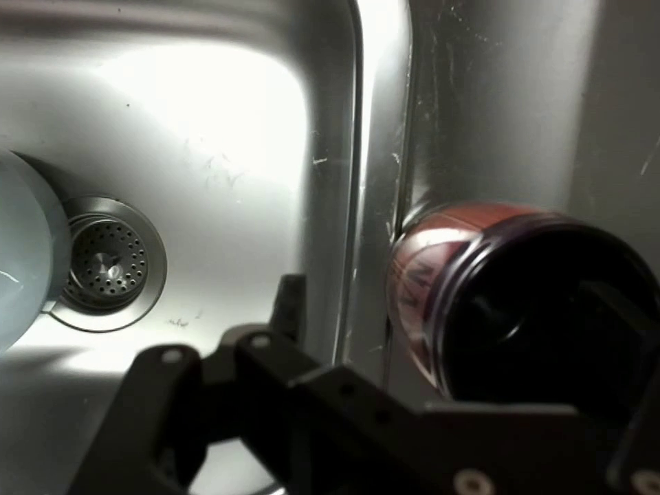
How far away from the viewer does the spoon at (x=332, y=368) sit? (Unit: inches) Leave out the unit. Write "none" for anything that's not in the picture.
none
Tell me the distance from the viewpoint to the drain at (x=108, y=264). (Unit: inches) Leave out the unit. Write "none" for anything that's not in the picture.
17.3
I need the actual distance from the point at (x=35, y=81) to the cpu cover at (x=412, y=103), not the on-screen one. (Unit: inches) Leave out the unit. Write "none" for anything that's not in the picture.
none
